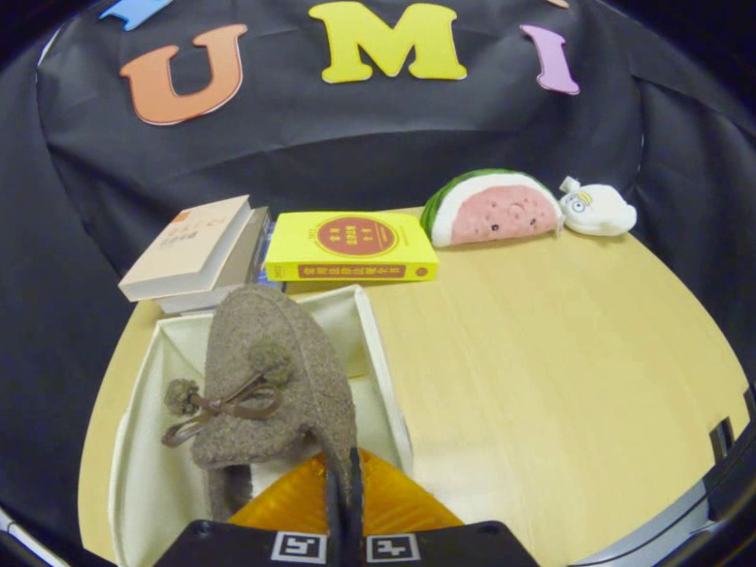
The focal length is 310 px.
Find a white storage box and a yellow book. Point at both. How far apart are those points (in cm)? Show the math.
White storage box: pixel (156, 494), depth ≈ 15.9 cm
Yellow book: pixel (359, 247), depth ≈ 48.6 cm
Gap in the image plane ≈ 31.9 cm
Depth gap = 48.6 - 15.9 = 32.7 cm
Straight-line distance = sqrt(gap in the image plane^2 + depth gap^2) = sqrt(31.9^2 + 32.7^2) = 45.7 cm
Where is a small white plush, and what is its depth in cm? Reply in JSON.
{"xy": [601, 215], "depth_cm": 49.4}
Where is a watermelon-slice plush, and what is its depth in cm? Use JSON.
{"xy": [492, 205], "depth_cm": 49.3}
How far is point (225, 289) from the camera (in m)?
0.42
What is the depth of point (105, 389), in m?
0.38
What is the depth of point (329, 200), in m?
0.76
